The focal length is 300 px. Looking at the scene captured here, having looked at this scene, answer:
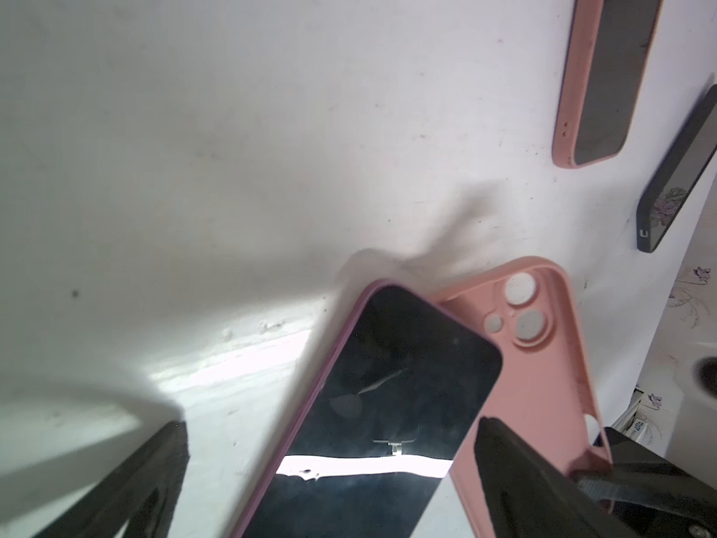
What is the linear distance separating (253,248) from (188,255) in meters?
0.02

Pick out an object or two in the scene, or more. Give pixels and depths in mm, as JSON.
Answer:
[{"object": "dark case", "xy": [682, 172], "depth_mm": 312}, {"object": "pink case", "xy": [568, 99], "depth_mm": 166}, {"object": "phone", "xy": [384, 396], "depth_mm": 126}]

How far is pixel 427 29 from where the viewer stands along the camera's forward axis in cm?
10.6

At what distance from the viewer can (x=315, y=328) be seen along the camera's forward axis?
115 mm

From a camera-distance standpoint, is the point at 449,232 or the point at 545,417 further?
the point at 545,417

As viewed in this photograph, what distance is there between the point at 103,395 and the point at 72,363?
12mm

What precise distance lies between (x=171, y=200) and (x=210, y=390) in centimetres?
5.8

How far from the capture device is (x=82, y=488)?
0.08 metres

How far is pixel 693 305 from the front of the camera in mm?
558

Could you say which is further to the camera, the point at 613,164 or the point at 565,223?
the point at 613,164

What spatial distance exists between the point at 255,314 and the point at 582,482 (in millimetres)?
196

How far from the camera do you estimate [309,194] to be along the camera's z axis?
98mm

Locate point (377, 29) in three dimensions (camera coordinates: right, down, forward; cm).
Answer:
(0.6, -7.0, 9.5)

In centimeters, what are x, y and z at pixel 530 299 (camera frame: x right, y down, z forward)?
(7.8, 1.3, 14.5)

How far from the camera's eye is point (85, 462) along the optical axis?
81 millimetres

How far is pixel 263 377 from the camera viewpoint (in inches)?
4.22

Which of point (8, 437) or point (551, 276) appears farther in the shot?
point (551, 276)

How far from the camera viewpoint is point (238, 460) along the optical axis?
11.1 cm
